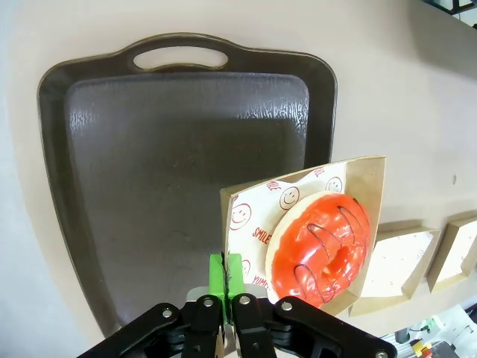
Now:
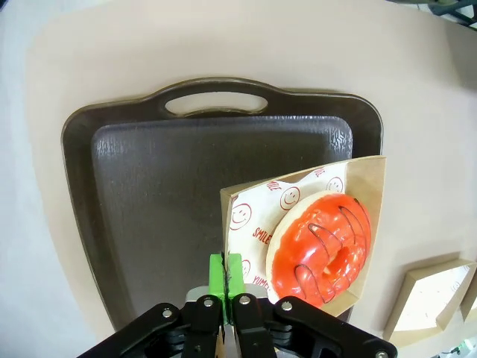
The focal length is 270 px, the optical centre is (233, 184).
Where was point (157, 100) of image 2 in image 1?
[126, 54]
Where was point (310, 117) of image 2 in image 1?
[268, 75]
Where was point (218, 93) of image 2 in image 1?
[183, 50]
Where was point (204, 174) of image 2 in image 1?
[168, 125]
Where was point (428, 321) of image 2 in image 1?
[394, 289]
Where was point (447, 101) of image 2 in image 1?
[407, 70]
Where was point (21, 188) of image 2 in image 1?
out of view
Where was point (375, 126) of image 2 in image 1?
[330, 84]
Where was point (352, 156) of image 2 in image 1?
[309, 113]
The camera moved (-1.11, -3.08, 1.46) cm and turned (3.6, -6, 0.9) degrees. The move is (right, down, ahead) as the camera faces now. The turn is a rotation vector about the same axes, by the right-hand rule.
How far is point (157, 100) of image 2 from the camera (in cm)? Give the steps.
Match in image 1: (126, 54)
Lens distortion: too large to triangulate
Estimated depth ≈ 21.0 cm
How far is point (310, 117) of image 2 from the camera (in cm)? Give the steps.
Match in image 1: (268, 75)
Lens distortion: too large to triangulate
Estimated depth ≈ 23.5 cm
